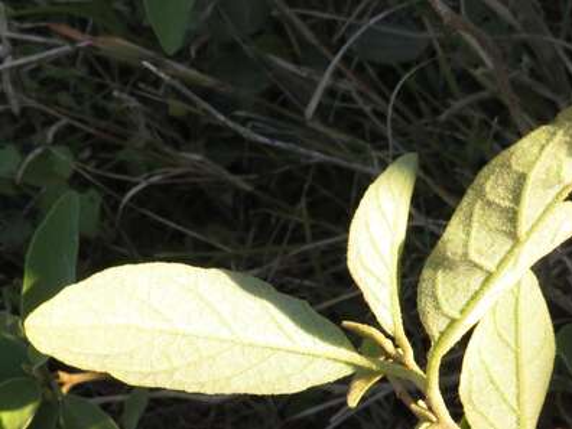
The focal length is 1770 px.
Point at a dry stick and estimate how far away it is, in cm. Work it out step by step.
Pixel: (253, 133)
Edges: (143, 64), (371, 174)
Span in the image = √((371 - 143)² + (174 - 64)²) = 253 px
Actual span ≈ 9.6 cm
Depth = focal length · actual span / span in the image = 1770 · 9.6 / 253 = 67.2 cm
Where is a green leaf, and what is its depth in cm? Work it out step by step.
Pixel: (192, 332)
Edges: (31, 315), (369, 361)
Span in the image = √((369 - 31)² + (361 - 315)²) = 341 px
Actual span ≈ 8.0 cm
Depth = focal length · actual span / span in the image = 1770 · 8.0 / 341 = 41.5 cm
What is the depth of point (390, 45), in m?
0.708
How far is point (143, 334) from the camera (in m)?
0.412
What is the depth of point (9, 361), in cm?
52.9
